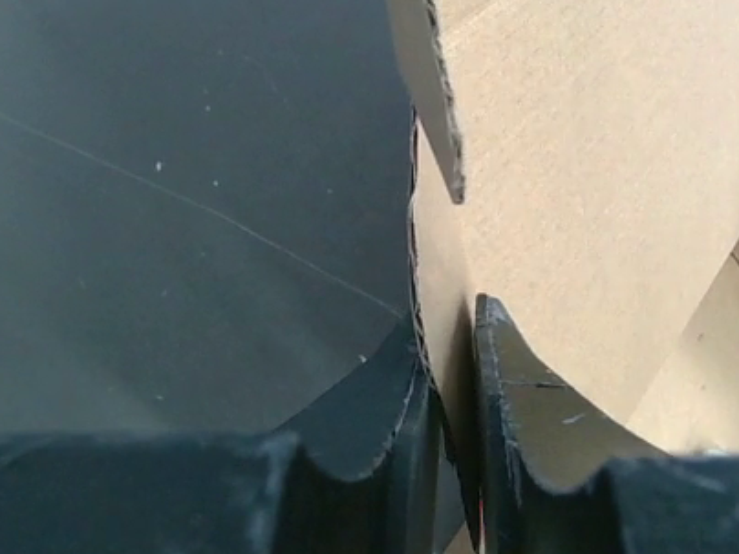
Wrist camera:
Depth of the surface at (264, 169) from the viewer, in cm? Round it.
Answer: Seen from the camera, the surface at (264, 169) lies at a depth of 28cm.
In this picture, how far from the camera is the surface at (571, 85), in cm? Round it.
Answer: In this image, the depth of the surface at (571, 85) is roughly 17cm.
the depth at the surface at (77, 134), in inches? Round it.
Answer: The distance between the lens and the surface at (77, 134) is 10in.
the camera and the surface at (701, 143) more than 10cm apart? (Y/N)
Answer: Y.
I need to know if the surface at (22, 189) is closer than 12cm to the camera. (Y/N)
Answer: N.
